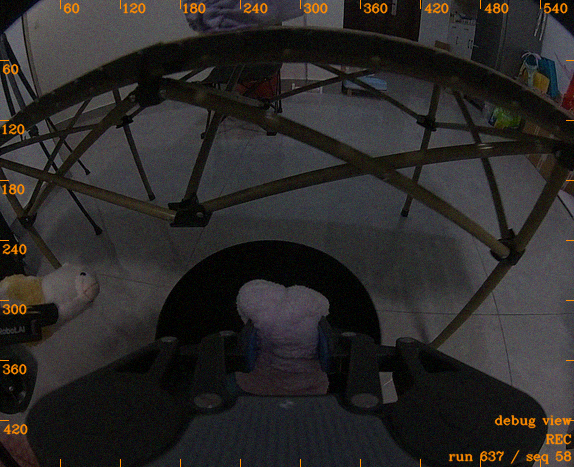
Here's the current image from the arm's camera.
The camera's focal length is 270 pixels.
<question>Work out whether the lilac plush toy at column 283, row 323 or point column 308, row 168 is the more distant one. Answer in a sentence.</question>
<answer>Given the lilac plush toy at column 283, row 323 and point column 308, row 168, the farther one from the lens is point column 308, row 168.</answer>
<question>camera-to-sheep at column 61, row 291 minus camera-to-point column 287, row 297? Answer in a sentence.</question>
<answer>The sheep at column 61, row 291 is farther from the camera than point column 287, row 297 by 45 mm.</answer>
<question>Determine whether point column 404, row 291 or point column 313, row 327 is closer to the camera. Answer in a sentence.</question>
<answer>Of point column 313, row 327 and point column 404, row 291, the one nearer the lens is point column 313, row 327.</answer>
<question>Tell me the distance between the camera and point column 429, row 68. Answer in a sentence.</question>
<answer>The distance from the camera to point column 429, row 68 is 92 mm.</answer>
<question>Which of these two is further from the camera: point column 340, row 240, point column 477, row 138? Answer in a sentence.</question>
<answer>Of the pair point column 340, row 240 and point column 477, row 138, the one farther out is point column 340, row 240.</answer>
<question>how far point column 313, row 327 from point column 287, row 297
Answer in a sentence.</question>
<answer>The direct distance between point column 313, row 327 and point column 287, row 297 works out to 20 mm.</answer>
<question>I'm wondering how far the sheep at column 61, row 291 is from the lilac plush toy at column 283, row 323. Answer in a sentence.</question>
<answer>The vector from the lilac plush toy at column 283, row 323 to the sheep at column 61, row 291 has a length of 212 mm.</answer>
